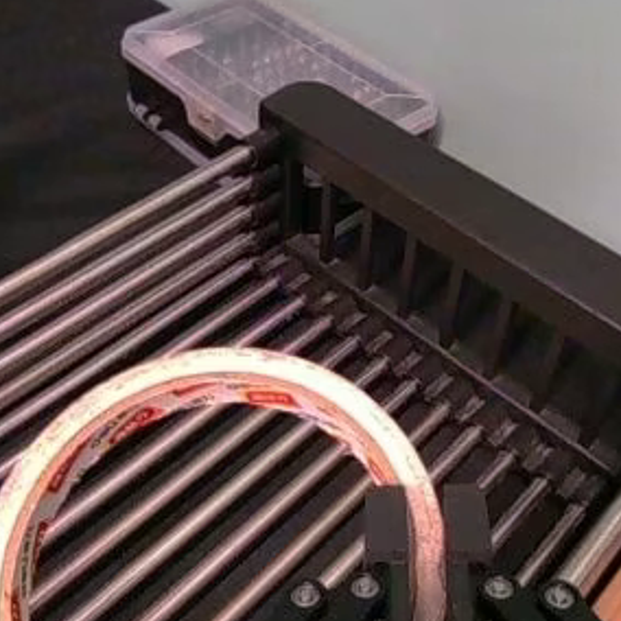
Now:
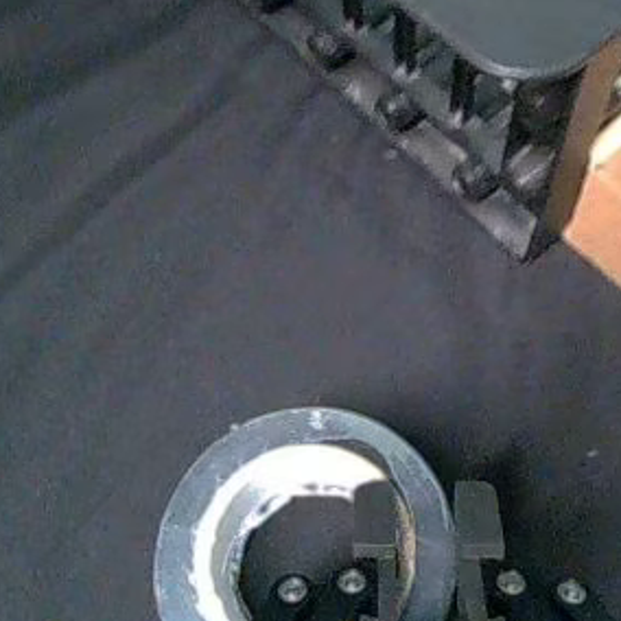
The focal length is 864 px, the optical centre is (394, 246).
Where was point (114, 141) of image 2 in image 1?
out of view
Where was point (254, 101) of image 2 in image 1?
out of view
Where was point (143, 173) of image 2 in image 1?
out of view
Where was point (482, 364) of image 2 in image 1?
out of view
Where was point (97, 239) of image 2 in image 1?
out of view
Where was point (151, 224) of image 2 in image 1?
out of view
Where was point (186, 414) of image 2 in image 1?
out of view
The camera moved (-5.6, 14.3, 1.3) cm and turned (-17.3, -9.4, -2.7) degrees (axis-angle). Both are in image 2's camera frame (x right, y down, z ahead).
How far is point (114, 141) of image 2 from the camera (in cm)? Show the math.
In image 1: out of view, so can't triangulate
Depth ≈ 25.8 cm
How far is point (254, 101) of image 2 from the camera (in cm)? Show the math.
In image 1: out of view, so can't triangulate
Depth ≈ 26.4 cm
